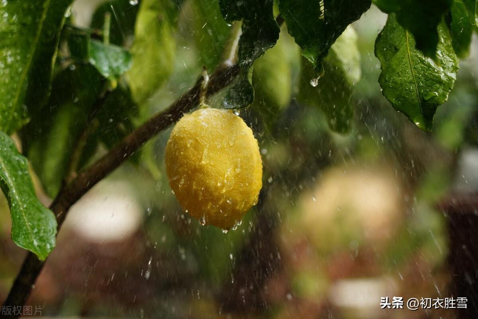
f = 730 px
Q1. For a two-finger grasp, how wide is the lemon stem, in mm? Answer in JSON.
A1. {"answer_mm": 4}

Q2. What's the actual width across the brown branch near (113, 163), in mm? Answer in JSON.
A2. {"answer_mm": 11}

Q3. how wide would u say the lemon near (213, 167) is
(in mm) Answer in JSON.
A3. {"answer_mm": 57}

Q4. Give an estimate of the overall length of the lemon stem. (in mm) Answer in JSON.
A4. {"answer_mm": 26}

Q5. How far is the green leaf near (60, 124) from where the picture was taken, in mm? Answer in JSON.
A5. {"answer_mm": 541}

